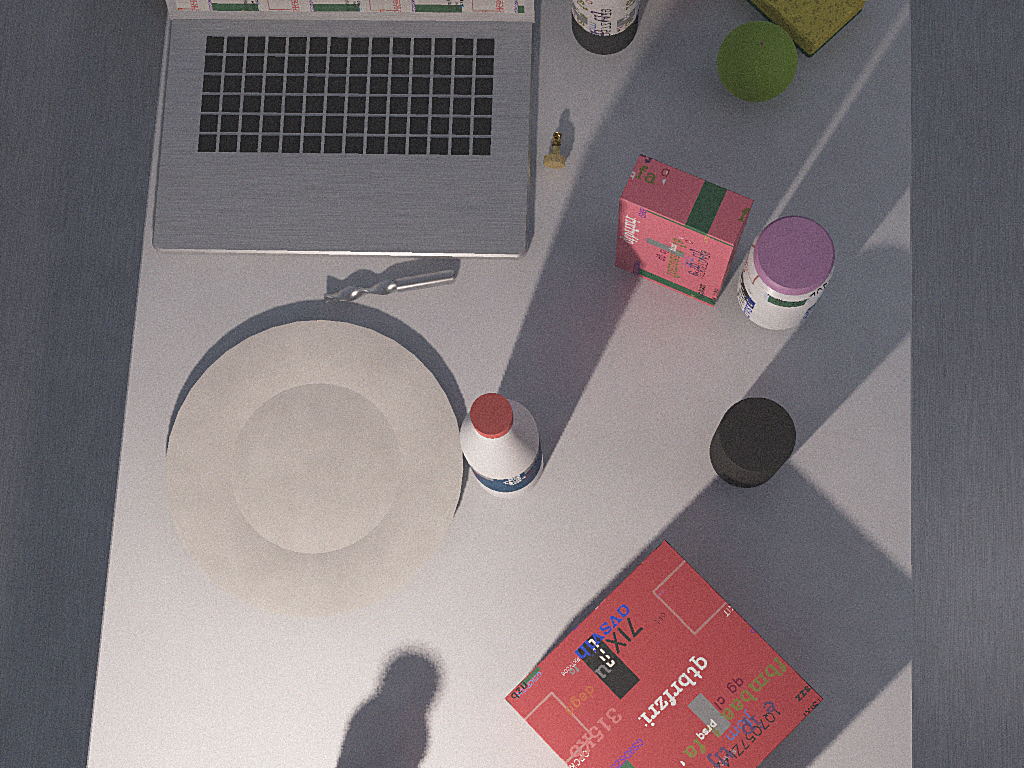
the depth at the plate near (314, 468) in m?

1.26

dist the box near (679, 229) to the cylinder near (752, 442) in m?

0.18

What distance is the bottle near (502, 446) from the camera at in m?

1.07

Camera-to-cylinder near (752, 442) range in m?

1.16

